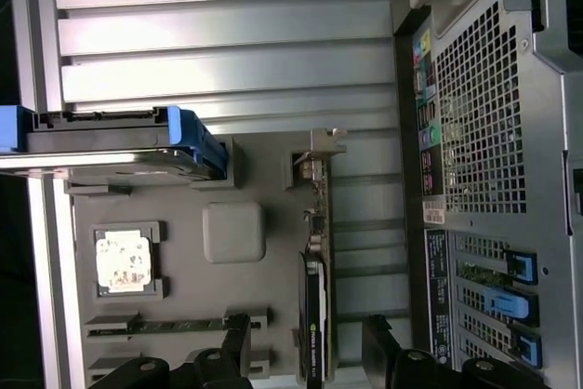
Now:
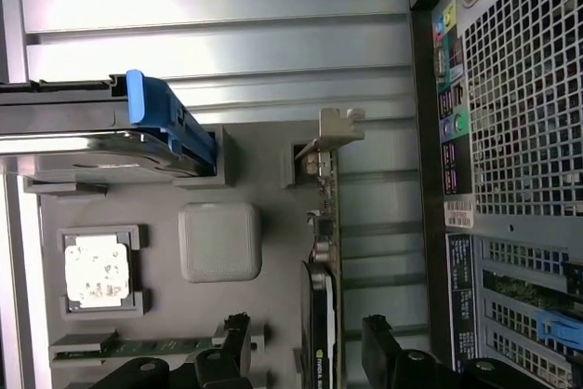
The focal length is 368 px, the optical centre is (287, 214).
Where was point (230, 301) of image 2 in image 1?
[235, 288]
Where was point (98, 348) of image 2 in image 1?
[124, 327]
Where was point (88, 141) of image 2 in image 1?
[135, 156]
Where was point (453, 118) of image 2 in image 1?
[429, 130]
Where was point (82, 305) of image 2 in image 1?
[110, 290]
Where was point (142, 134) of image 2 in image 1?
[176, 150]
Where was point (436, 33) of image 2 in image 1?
[415, 56]
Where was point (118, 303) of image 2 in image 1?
[141, 289]
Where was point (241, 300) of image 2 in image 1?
[245, 287]
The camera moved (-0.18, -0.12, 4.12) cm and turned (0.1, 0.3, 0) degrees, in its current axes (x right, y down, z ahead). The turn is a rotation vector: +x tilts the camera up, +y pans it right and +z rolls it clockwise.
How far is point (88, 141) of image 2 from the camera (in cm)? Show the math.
Match in image 1: (135, 156)
Lens distortion: small
Corrected for the turn = (135, 156) rotated by (-0.1, -0.3, 0) degrees = (133, 157)
Disparity in x = 133 − 88 = 45 px
Pixels from centre = 133 − 287 = -154 px
Depth = (focal length × move right − pixels from centre × move ahead) ÷ disparity = (368 × (-0.18) − (-154) × 4.12) ÷ 45 = (-66.24 − (-634.48)) ÷ 45 = 568.24 ÷ 45 = 12.6 cm
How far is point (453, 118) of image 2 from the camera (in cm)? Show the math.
Match in image 1: (429, 130)
Lens distortion: small
Corrected for the turn = (429, 130) rotated by (-0.1, -0.3, 0) degrees = (427, 131)
Disparity in x = 427 − 453 = -26 px
Pixels from centre = 427 − 287 = 140 px
Depth = (focal length × move right − pixels from centre × move ahead) ÷ disparity = (368 × (-0.18) − 140 × 4.12) ÷ (-26) = (-66.24 − 576.8) ÷ (-26) = -643.04 ÷ (-26) = 24.7 cm
